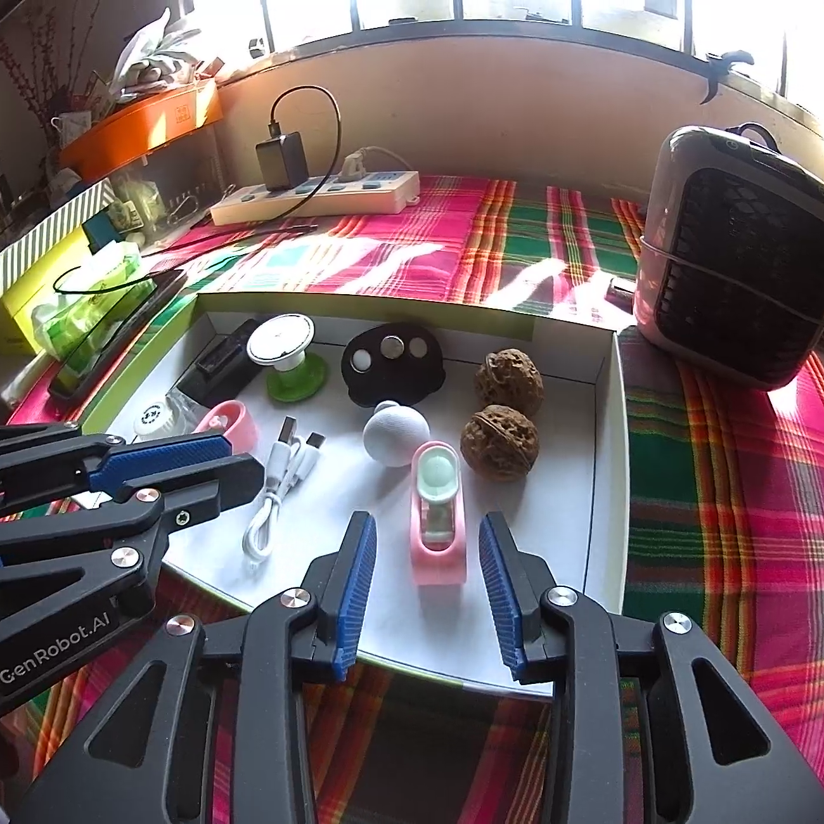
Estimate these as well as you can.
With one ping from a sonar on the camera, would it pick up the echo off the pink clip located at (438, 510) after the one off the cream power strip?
no
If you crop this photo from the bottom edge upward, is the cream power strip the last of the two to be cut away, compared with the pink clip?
yes
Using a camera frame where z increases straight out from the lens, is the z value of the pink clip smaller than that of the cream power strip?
yes
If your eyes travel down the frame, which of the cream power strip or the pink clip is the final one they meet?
the pink clip
